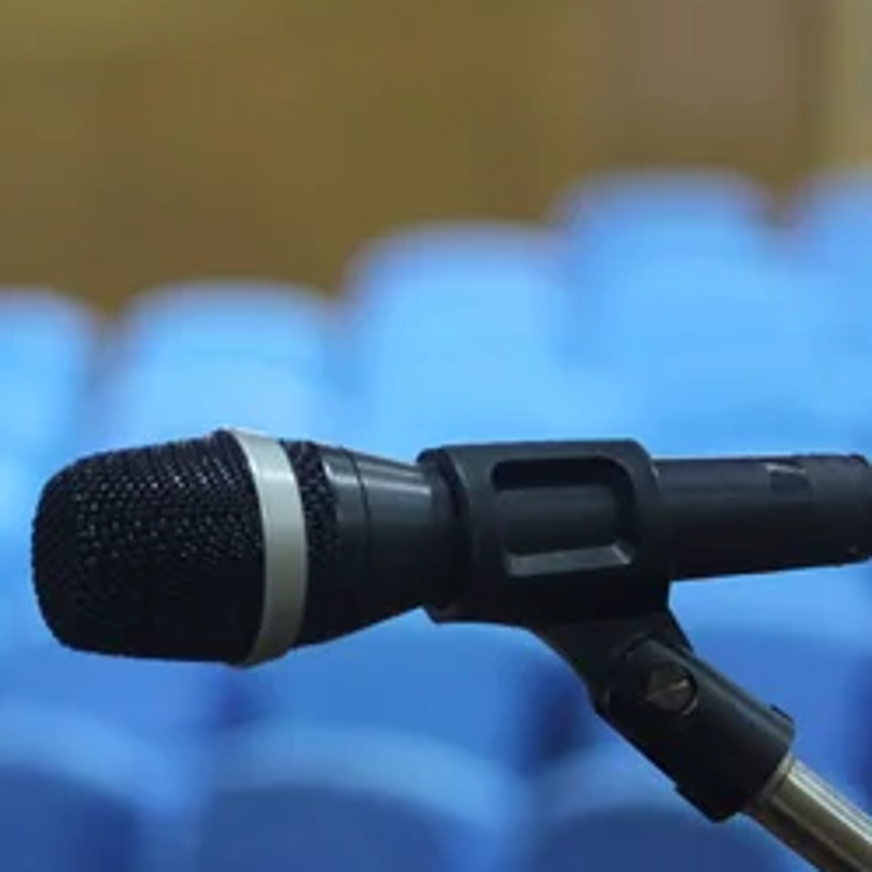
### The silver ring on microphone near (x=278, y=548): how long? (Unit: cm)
It's about 4.6 centimeters long.

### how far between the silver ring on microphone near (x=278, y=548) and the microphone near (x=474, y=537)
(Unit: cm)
Just about 4.5 centimeters.

